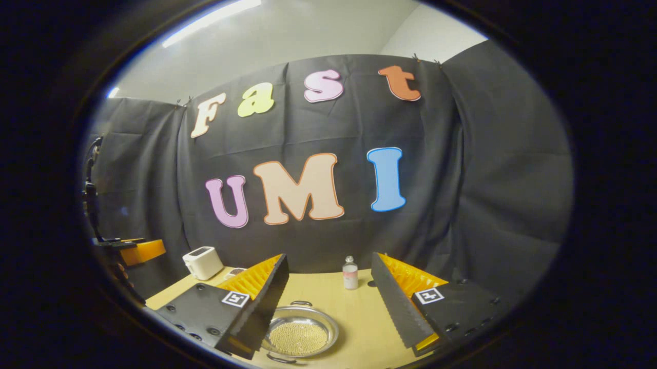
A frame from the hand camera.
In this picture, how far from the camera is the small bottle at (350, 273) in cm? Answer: 55.5 centimetres
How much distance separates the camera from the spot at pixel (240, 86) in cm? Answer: 67.0 centimetres
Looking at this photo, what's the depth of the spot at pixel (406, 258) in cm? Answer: 71.5 centimetres
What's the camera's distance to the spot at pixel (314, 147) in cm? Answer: 67.7 centimetres
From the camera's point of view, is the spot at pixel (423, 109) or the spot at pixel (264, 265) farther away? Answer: the spot at pixel (423, 109)
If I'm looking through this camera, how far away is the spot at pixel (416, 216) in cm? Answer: 68.5 centimetres
